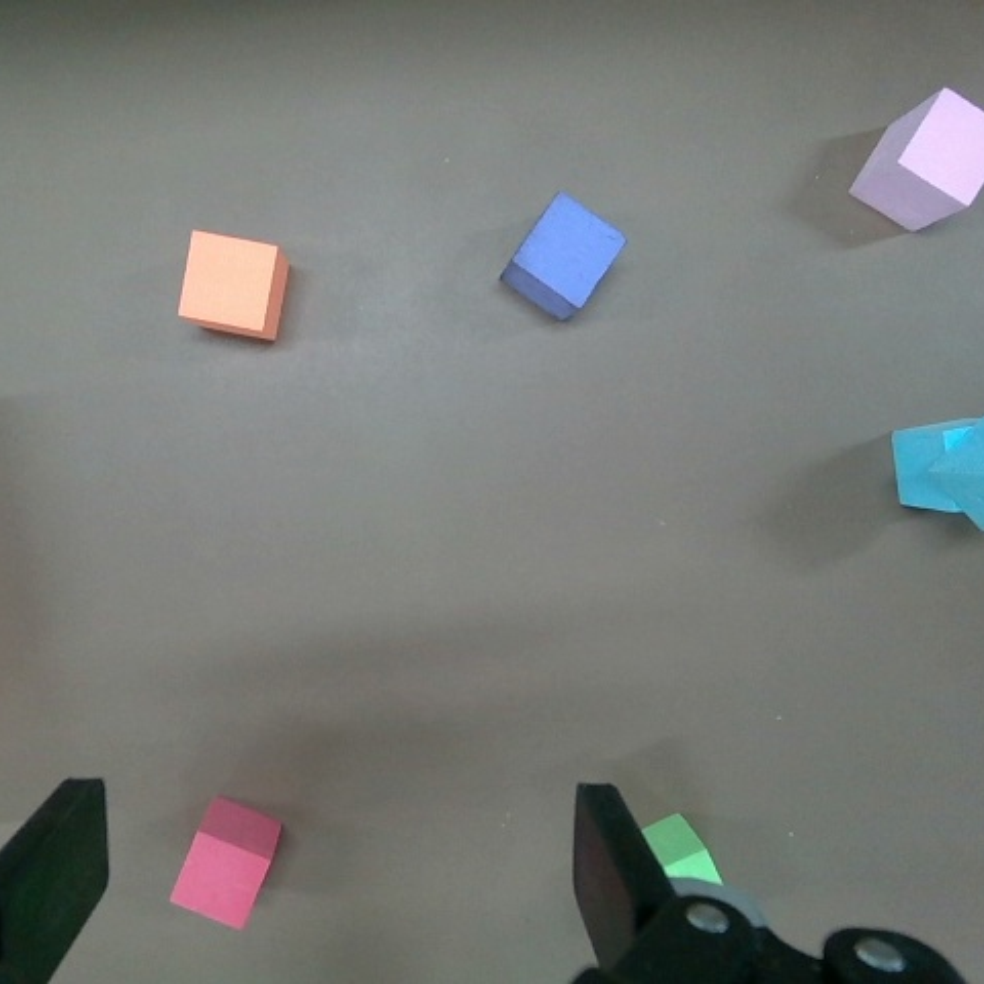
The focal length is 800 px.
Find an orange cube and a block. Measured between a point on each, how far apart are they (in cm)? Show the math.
Orange cube: at (234, 281), depth ≈ 54.5 cm
Block: at (935, 154), depth ≈ 54.7 cm
Difference across the image ≈ 49.4 cm
Depth difference = 54.7 - 54.5 = 0.2 cm
Total distance = sqrt(difference across the image^2 + depth difference^2) = sqrt(49.4^2 + 0.2^2) = 49.4 cm
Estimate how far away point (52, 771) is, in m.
0.635
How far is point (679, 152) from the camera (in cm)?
60.2
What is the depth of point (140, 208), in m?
0.603
